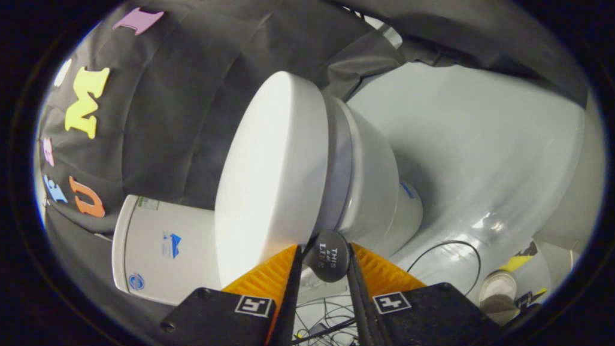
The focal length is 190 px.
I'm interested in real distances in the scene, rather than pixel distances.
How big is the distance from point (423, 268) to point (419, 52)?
85.7cm

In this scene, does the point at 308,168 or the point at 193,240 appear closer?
the point at 308,168

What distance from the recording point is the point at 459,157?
0.397m

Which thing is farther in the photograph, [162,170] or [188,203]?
[188,203]

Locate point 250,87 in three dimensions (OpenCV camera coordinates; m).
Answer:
(-0.290, -0.481, 0.840)

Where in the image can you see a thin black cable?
(479, 266)

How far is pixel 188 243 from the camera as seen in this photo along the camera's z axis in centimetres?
41.0

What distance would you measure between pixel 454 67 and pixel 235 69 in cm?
92.9

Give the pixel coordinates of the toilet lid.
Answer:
(272, 176)

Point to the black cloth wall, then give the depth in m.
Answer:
(173, 126), 0.751 m

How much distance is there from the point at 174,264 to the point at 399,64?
114.2 centimetres

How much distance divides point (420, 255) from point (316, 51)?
39.72 inches

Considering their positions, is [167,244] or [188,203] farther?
[188,203]

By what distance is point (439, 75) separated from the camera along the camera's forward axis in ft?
1.553

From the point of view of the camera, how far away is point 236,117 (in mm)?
899

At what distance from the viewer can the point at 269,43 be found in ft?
2.280

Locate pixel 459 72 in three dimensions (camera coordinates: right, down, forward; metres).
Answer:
(0.509, -0.399, 0.404)

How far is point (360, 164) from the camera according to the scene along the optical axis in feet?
0.567

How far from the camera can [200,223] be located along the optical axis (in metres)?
0.488

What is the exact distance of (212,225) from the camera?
1.639 ft

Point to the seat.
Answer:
(335, 155)
